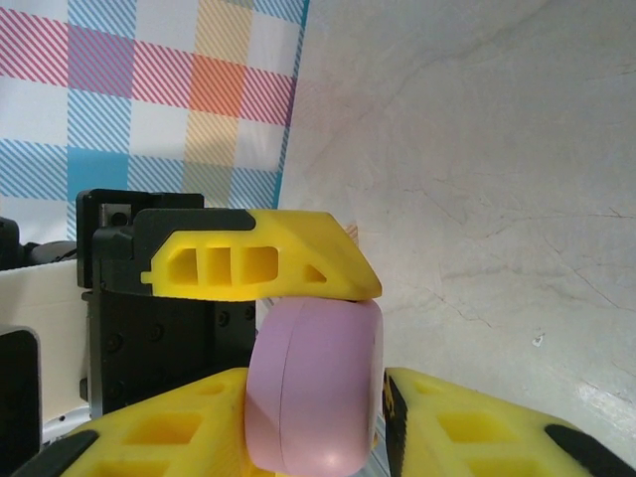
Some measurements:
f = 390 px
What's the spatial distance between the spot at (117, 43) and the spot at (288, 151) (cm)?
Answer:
Close to 30.5 cm.
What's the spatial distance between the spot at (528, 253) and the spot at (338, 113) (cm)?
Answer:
Close to 32.8 cm.
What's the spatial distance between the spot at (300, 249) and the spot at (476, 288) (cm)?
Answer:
Close to 24.5 cm.
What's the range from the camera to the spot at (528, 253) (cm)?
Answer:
26.6 cm, roughly.
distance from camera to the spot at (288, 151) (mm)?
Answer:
Estimated at 673 mm.
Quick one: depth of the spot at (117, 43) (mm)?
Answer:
The spot at (117, 43) sits about 585 mm away.
